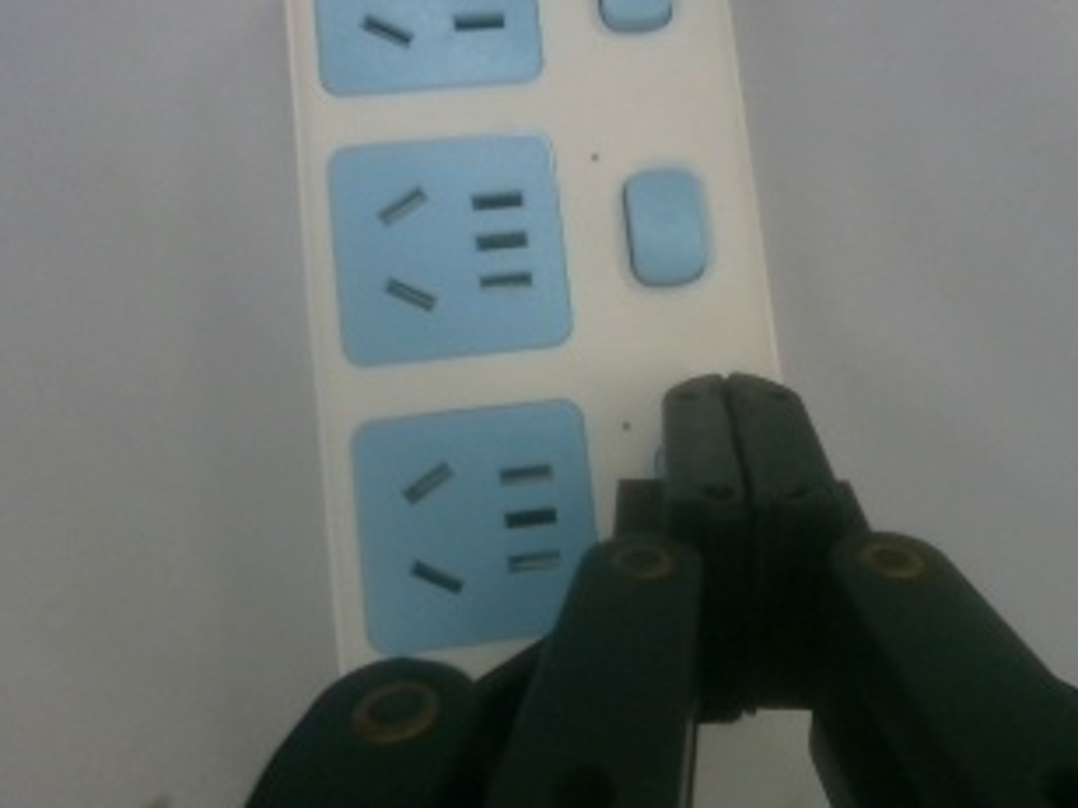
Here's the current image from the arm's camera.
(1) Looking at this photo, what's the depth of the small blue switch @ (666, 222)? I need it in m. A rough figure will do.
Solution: 0.12
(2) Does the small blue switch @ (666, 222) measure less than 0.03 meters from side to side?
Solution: Yes.
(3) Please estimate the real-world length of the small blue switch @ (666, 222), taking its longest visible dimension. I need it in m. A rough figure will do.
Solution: 0.02
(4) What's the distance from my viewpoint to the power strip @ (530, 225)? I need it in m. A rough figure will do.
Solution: 0.12
